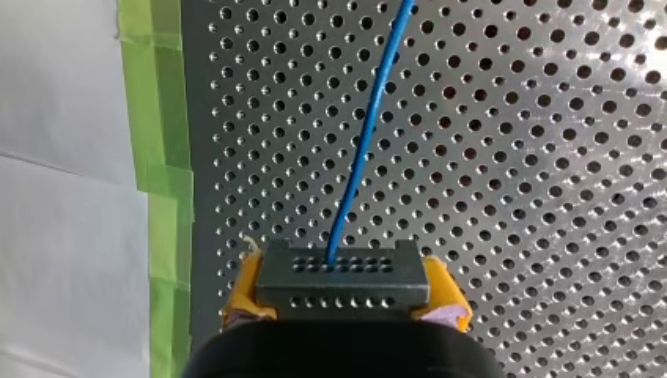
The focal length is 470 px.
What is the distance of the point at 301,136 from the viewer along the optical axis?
355mm

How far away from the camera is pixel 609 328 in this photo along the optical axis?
0.356 meters

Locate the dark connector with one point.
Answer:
(342, 276)

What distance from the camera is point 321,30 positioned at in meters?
0.325

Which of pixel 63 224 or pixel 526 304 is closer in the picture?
pixel 526 304

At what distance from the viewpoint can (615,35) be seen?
28.9 cm

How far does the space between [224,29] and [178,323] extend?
0.876 ft

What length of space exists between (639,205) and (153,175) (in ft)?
1.194

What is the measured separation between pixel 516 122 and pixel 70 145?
357 millimetres

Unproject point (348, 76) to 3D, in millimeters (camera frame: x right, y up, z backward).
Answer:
(9, 88, -332)

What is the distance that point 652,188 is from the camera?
31.5cm

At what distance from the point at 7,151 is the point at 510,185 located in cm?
42.9

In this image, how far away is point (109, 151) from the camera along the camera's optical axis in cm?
39.6

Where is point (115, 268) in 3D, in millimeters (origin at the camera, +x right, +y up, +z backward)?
(-204, -61, -442)

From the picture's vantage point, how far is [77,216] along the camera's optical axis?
0.432m

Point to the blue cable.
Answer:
(367, 131)

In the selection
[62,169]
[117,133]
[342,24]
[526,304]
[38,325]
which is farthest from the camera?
[38,325]

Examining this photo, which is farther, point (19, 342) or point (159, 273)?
point (19, 342)

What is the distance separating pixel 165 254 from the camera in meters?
0.419
